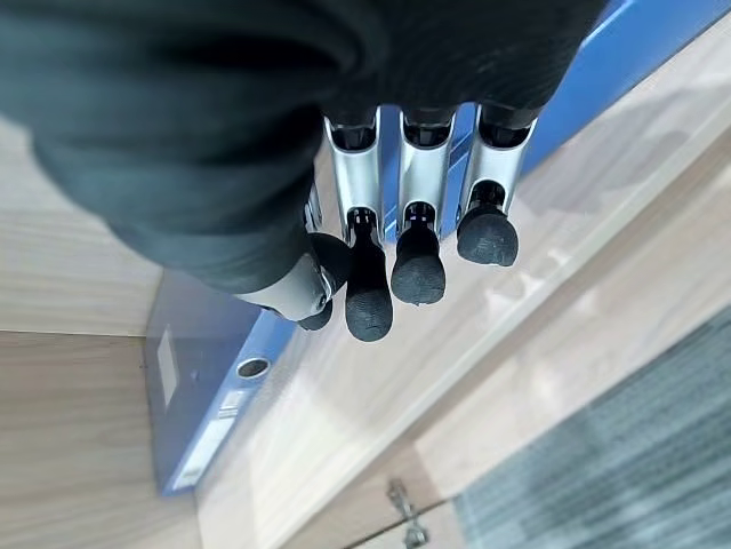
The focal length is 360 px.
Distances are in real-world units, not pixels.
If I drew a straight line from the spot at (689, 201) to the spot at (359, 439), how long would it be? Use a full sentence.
In the real scene, the spot at (689, 201) and the spot at (359, 439) are separated by 490 mm, point to point.
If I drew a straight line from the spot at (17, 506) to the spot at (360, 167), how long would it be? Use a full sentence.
In the real scene, the spot at (17, 506) and the spot at (360, 167) are separated by 439 mm, point to point.
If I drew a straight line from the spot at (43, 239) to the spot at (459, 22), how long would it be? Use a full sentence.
In the real scene, the spot at (43, 239) and the spot at (459, 22) are separated by 480 mm, point to point.
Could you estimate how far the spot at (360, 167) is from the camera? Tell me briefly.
The spot at (360, 167) sits 117 mm from the camera.
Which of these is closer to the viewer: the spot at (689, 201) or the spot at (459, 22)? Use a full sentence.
Of the spot at (689, 201) and the spot at (459, 22), the camera is closer to the spot at (459, 22).
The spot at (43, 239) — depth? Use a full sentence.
The estimated depth of the spot at (43, 239) from the camera is 387 mm.
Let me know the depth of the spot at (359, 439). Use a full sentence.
The distance from the camera to the spot at (359, 439) is 266 mm.
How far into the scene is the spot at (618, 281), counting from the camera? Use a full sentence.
From the lens, the spot at (618, 281) is about 481 mm away.
